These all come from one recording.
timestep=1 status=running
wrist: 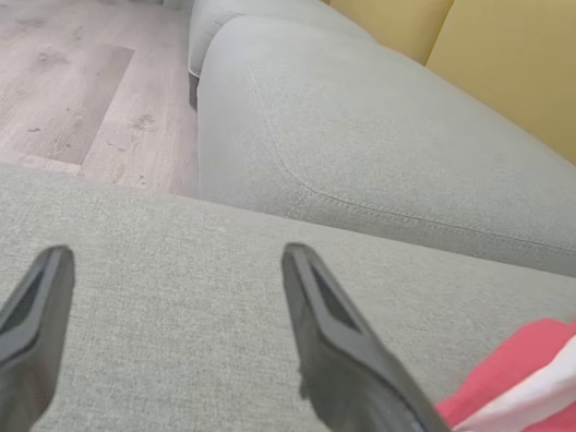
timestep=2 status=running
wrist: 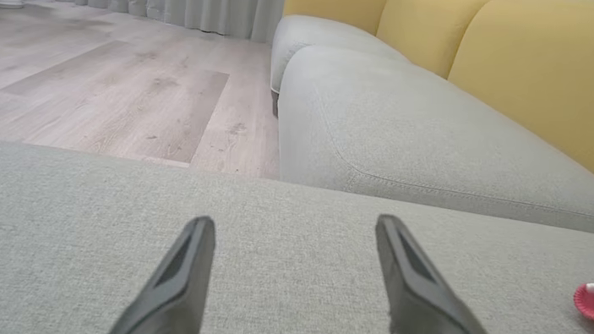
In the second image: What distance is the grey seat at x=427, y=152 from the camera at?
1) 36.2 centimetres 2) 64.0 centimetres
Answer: 2) 64.0 centimetres
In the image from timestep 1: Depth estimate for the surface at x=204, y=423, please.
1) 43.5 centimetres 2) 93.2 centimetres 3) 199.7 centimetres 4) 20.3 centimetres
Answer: 4) 20.3 centimetres
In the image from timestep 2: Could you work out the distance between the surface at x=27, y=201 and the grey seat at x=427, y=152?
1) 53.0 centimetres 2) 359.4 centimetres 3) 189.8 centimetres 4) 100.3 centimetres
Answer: 1) 53.0 centimetres
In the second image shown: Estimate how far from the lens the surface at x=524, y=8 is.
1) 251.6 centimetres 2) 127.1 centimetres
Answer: 2) 127.1 centimetres
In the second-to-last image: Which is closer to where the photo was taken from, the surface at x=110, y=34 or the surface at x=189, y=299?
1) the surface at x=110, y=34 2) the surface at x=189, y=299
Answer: 2) the surface at x=189, y=299
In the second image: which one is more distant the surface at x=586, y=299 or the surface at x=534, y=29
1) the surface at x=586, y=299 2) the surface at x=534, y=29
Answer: 2) the surface at x=534, y=29
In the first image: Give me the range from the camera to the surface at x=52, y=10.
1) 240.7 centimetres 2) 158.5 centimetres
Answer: 1) 240.7 centimetres
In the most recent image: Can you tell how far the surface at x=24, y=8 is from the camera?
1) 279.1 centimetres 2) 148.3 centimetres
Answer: 1) 279.1 centimetres
